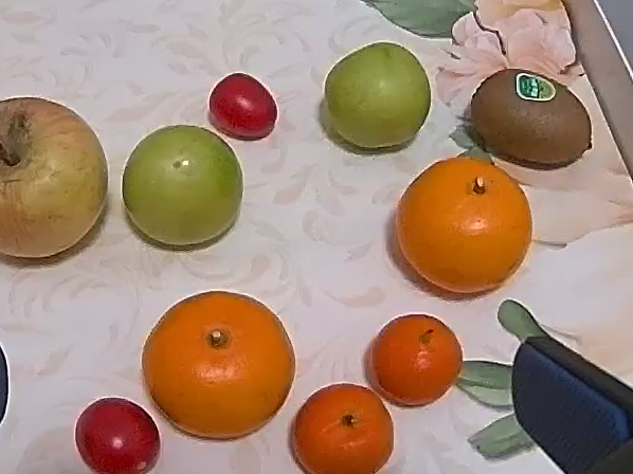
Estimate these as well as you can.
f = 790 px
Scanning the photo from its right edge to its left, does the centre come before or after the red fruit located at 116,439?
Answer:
Before
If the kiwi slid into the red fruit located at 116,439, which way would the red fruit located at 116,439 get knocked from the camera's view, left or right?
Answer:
Left
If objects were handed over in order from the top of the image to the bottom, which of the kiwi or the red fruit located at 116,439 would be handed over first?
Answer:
The kiwi
